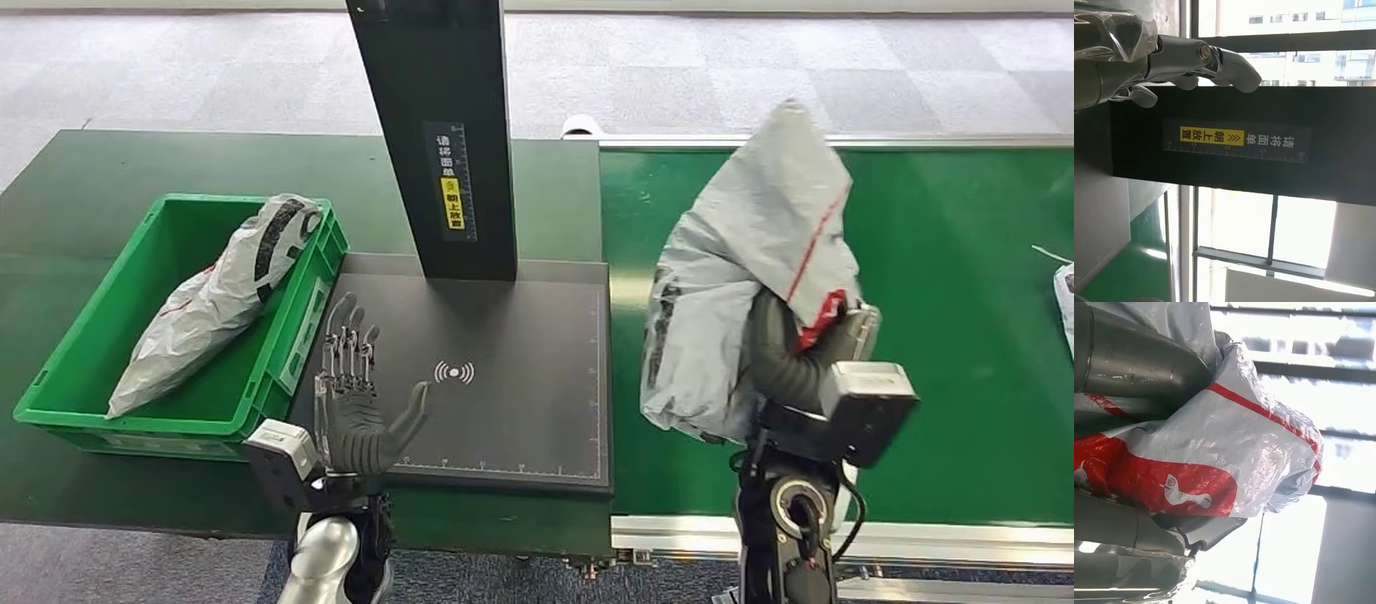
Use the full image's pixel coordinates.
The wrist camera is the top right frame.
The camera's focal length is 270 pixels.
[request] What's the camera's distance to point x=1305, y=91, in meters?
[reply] 0.298
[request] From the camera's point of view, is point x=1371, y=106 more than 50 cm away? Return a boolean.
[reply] False
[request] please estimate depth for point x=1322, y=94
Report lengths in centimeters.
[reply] 29.6
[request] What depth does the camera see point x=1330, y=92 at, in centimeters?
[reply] 29.4
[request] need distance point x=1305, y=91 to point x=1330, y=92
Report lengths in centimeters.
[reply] 2.4
